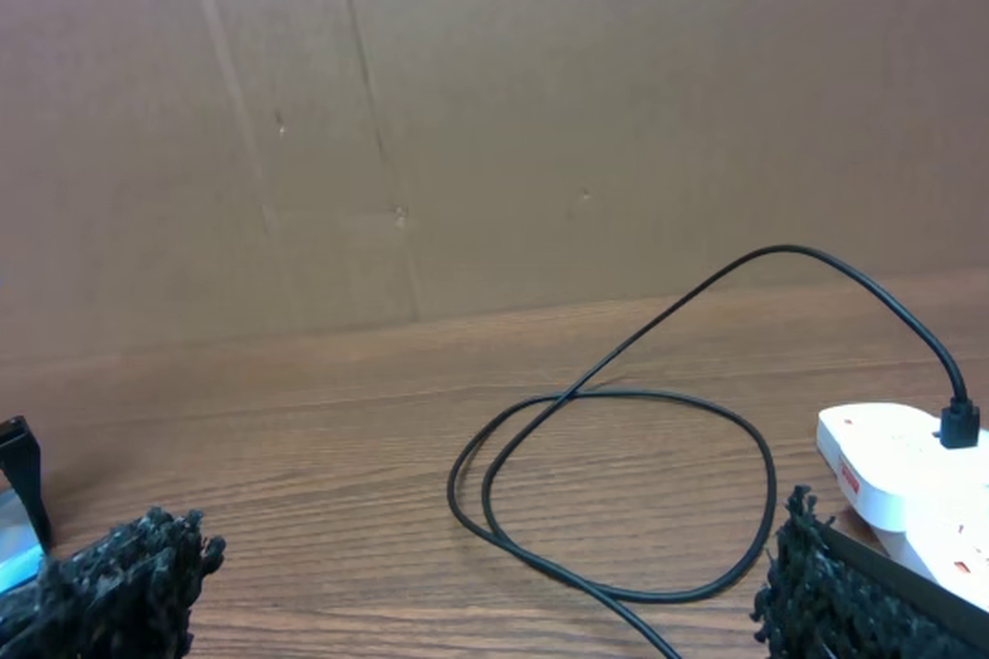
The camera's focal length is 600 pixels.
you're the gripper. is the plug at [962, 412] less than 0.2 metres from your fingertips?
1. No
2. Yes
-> 1. No
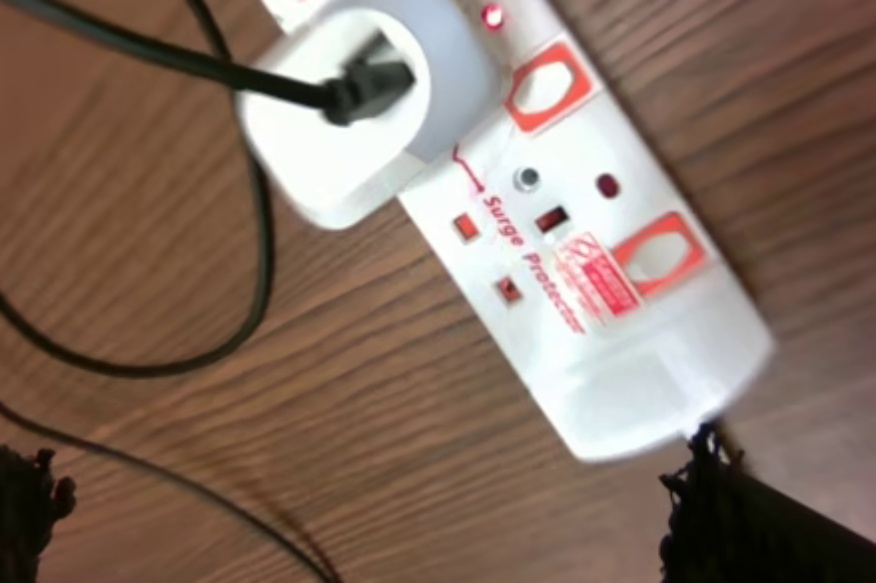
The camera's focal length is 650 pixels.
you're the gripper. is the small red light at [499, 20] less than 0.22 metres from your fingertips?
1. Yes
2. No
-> 1. Yes
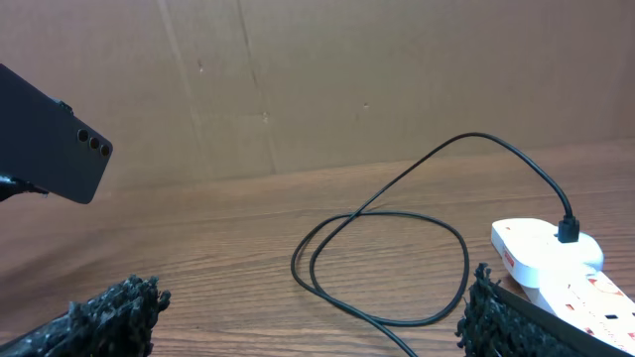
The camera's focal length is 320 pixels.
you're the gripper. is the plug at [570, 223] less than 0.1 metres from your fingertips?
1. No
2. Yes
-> 1. No
